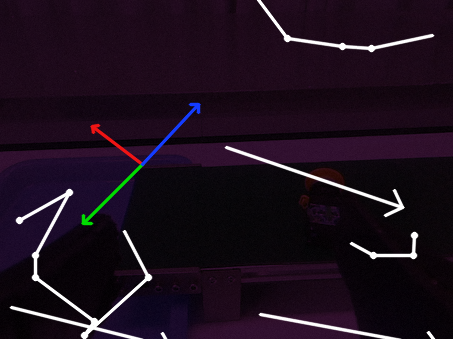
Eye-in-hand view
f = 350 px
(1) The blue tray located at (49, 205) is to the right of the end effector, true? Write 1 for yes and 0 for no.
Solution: 0
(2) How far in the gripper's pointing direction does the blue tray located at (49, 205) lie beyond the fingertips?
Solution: 30.3 cm
